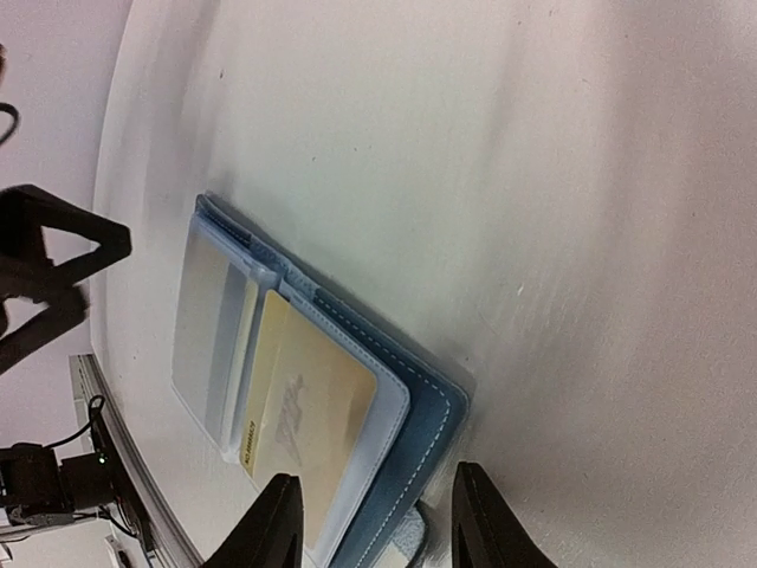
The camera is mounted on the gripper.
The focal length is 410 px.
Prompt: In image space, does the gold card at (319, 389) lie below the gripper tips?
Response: No.

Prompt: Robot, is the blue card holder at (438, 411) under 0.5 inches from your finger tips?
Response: No.

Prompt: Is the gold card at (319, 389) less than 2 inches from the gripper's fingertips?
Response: Yes.

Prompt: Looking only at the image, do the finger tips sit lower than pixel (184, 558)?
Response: No.

